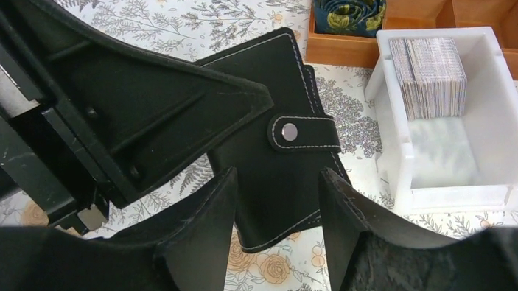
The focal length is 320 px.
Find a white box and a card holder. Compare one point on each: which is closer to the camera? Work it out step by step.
White box: at (456, 162), depth ≈ 34.9 cm
Card holder: at (281, 149), depth ≈ 17.0 cm
Depths: 17.0 < 34.9
Closer to the camera: card holder
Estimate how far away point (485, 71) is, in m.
0.322
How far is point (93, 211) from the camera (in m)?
0.111
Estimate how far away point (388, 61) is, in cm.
31.0
